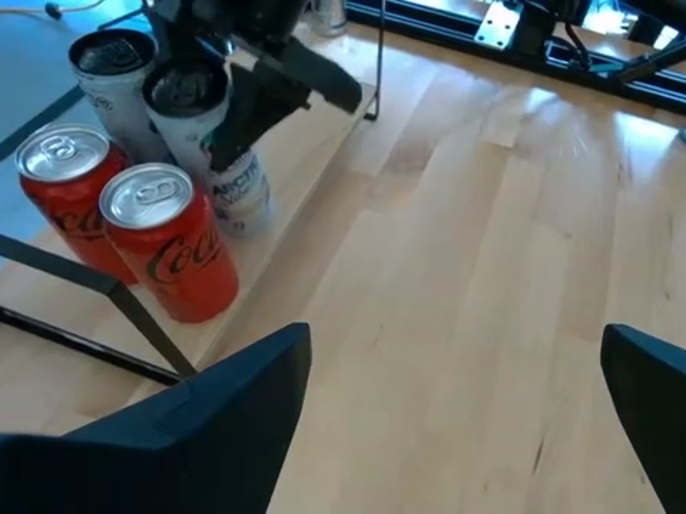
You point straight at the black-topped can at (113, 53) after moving 218 mm to the left and 82 mm up.
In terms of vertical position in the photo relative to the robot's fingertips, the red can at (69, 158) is further up.
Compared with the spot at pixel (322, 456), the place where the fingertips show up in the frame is higher.
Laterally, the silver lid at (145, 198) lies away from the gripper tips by 178 mm to the left.
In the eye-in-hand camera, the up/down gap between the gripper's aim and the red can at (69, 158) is 16 mm up.
